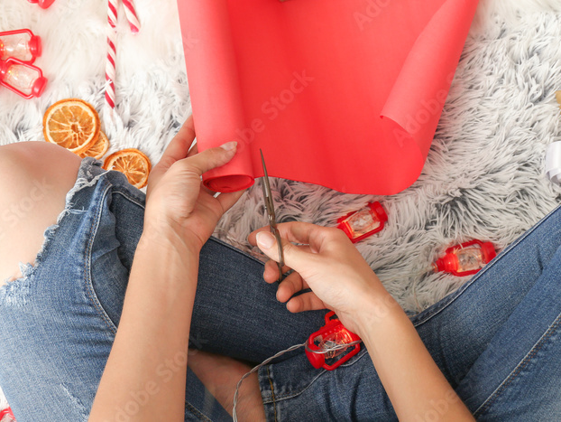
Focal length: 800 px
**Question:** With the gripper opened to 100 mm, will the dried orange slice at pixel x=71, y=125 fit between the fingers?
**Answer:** yes

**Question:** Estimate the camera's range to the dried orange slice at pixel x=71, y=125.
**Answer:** 736 mm

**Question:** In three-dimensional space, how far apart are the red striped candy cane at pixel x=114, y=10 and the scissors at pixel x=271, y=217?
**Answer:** 293 mm

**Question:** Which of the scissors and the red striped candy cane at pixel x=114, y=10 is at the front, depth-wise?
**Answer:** the scissors

